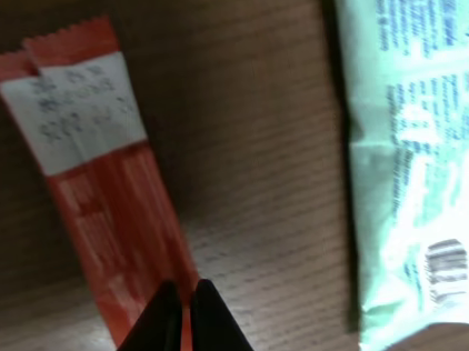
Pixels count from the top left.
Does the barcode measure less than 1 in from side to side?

Yes.

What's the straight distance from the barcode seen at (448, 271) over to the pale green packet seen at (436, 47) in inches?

3 in.

